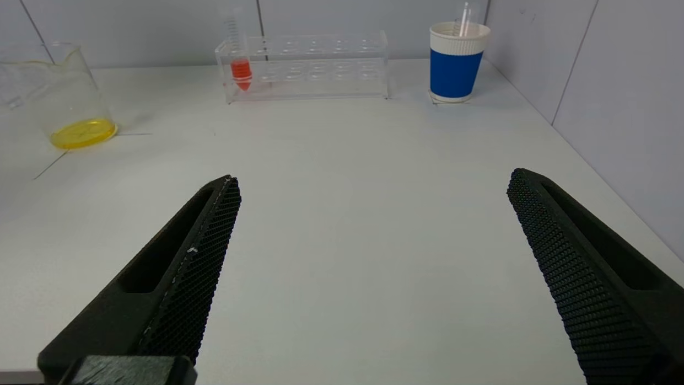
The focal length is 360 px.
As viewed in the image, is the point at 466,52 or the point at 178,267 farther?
the point at 466,52

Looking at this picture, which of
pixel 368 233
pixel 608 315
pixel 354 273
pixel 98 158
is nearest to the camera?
pixel 608 315

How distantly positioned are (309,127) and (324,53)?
0.273m

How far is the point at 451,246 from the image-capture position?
288mm

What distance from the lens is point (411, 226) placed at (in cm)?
30.9

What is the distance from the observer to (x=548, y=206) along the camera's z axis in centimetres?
9.4

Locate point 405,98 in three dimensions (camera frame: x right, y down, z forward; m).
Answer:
(0.092, -0.135, 0.519)

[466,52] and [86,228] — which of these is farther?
[466,52]

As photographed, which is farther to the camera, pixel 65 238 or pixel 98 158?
pixel 98 158

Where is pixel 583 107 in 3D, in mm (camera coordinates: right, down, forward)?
(259, -91, 381)

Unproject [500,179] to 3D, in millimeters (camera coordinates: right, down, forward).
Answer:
(158, -13, 357)

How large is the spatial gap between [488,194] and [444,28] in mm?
274

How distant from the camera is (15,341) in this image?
23.5 cm

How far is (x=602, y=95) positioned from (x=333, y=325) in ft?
1.120

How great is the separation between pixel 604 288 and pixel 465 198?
0.275 meters

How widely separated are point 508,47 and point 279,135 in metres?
0.387

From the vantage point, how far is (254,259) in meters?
0.285

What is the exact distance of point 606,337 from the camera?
0.227ft

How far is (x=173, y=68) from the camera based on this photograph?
66.3cm

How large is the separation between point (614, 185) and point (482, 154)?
125 mm

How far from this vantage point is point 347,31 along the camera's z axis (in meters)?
0.648

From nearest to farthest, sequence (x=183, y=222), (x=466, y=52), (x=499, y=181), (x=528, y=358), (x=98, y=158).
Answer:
(x=183, y=222)
(x=528, y=358)
(x=499, y=181)
(x=98, y=158)
(x=466, y=52)

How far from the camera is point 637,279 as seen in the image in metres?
0.073
